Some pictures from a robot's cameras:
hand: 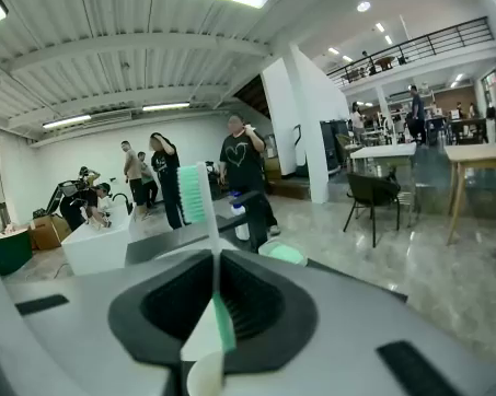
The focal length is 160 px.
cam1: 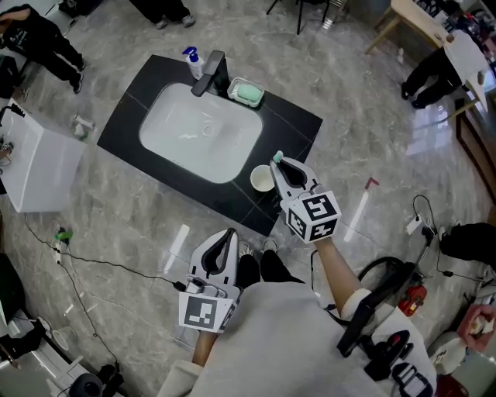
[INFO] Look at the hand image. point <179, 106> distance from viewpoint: 348 cm
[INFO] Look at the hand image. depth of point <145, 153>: 385 cm
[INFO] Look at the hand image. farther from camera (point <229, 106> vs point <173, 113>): Point <229, 106>
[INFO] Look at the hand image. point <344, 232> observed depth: 178 cm
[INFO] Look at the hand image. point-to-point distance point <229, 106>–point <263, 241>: 504 cm
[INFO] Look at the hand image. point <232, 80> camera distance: 324 cm
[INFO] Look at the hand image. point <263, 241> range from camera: 51 cm
